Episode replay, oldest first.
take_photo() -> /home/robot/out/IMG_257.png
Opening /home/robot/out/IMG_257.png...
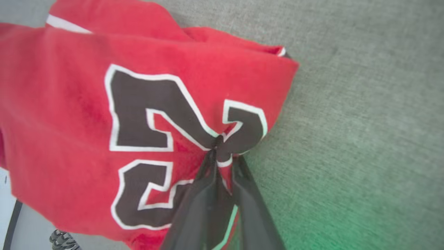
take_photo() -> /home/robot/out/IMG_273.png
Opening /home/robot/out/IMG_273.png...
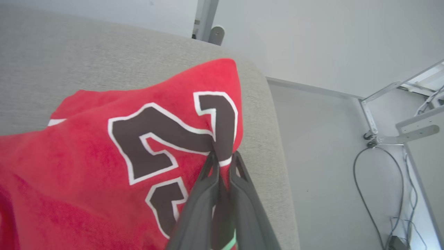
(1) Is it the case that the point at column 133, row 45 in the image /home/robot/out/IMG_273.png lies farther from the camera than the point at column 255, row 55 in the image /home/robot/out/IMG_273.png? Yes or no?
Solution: No.
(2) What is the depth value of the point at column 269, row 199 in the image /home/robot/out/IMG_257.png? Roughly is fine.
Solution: 8 centimeters.
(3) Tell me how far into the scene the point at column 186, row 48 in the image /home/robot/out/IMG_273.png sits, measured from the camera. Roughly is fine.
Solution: 31 centimeters.
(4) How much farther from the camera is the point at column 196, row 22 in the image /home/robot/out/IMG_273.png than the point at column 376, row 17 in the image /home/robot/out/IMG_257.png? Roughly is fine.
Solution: 43 centimeters.
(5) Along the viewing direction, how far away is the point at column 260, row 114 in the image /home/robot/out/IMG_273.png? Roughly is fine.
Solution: 30 centimeters.
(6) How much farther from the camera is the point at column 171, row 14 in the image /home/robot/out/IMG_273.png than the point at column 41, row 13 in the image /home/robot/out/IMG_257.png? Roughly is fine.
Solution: 25 centimeters.
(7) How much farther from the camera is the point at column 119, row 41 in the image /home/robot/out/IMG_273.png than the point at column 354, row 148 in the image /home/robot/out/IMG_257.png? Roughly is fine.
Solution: 19 centimeters.
